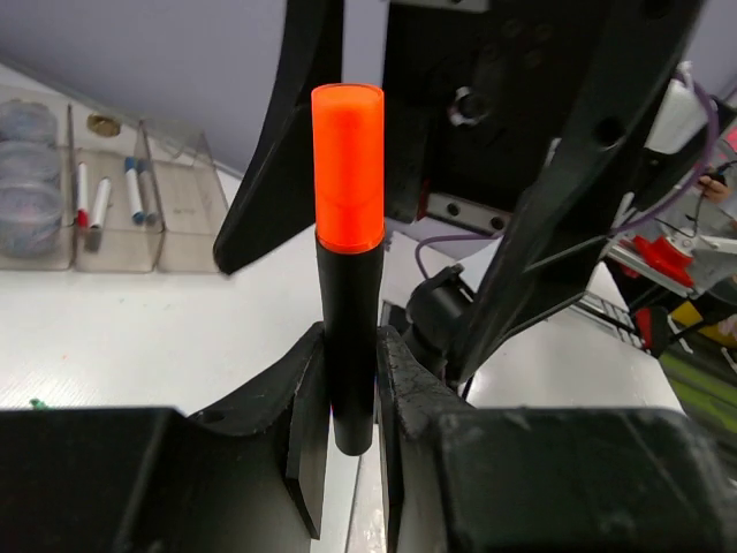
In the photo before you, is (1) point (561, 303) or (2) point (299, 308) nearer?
(1) point (561, 303)

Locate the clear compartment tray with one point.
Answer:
(174, 247)

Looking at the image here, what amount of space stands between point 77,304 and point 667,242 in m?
1.359

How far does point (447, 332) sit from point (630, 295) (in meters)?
1.107

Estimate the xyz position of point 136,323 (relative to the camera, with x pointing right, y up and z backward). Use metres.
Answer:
(-0.233, -0.040, -0.443)

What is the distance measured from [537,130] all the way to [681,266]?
1305mm

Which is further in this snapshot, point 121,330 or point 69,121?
point 69,121

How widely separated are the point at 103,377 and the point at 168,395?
5.7 cm

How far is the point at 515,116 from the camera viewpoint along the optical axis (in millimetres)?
162

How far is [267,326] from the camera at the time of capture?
20.36 inches

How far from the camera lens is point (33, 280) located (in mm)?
426

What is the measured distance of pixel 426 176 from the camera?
0.190 metres

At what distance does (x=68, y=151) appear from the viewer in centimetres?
52.8

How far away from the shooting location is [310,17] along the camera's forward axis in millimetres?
163

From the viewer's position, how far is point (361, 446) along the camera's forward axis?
0.146ft

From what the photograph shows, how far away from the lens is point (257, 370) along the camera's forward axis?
1.539ft

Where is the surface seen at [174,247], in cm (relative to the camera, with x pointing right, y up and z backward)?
(-21.3, 3.9, -48.3)

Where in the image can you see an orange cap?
(348, 230)

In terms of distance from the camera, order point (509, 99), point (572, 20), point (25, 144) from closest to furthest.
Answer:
point (572, 20)
point (509, 99)
point (25, 144)
